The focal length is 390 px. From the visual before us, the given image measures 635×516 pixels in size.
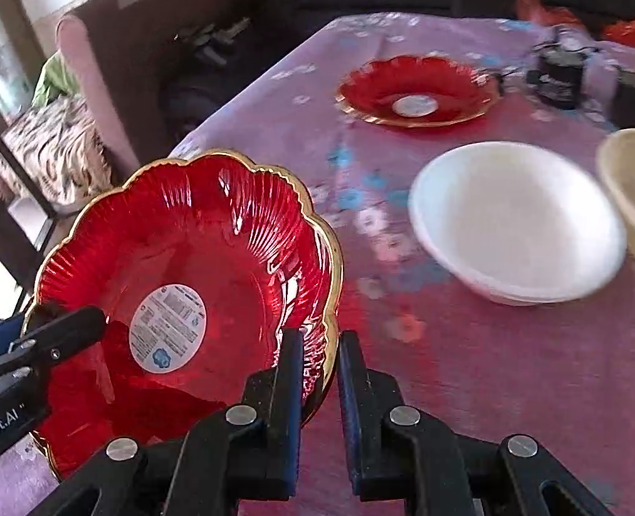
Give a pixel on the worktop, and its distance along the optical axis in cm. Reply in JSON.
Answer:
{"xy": [508, 401], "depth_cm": 17.5}

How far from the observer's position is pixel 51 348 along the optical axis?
127 millimetres

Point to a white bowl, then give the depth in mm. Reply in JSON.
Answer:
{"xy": [518, 222], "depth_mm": 239}

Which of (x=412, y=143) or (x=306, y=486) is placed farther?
(x=412, y=143)

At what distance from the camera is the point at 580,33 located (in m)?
0.306

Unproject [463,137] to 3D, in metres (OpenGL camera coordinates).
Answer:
(0.132, 0.107, -0.318)

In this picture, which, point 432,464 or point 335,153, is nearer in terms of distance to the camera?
point 432,464

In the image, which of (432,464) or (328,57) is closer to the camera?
(432,464)

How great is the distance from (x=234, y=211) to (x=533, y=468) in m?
0.162

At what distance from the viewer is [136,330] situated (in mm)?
171

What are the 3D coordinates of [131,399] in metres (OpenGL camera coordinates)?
(-0.085, -0.066, -0.154)

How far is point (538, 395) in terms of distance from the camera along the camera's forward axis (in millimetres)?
172

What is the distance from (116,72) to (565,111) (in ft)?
4.073

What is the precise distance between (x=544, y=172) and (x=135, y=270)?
0.861 feet

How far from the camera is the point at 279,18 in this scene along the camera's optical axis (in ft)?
4.509

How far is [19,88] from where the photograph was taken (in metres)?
2.135

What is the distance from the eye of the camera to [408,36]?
51.0cm

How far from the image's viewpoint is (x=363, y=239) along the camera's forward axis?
0.262m

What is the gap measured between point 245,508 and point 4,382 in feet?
0.415
